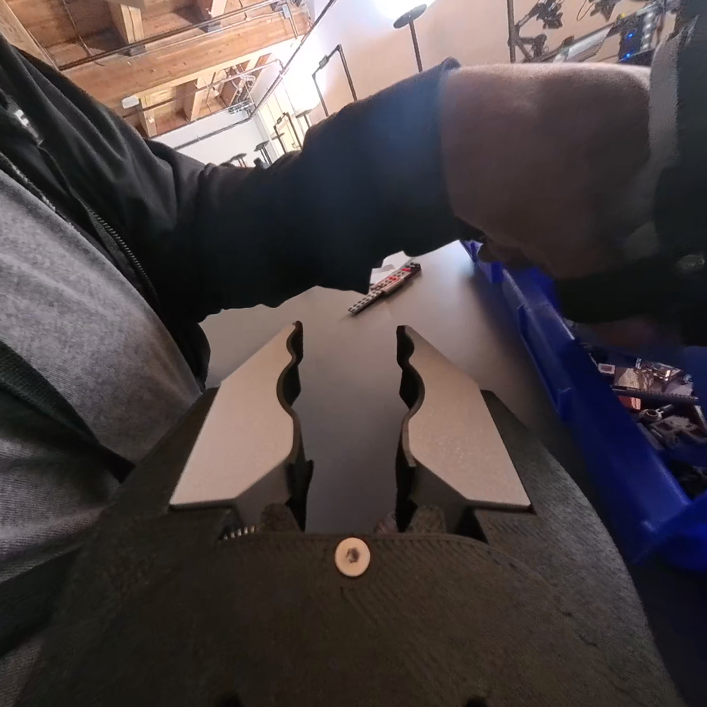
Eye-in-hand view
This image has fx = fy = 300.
more remote of the dark table at 344,382 and the blue bin at 574,382: the dark table
point 517,108 camera depth: 11.1 cm
which farther point 348,362 or point 240,31: point 240,31
point-to-point distance point 380,21–the dark table at 344,382: 531.6 cm
camera proximity point 77,16 vs point 556,122: point 556,122
camera depth of point 617,421: 11.5 cm
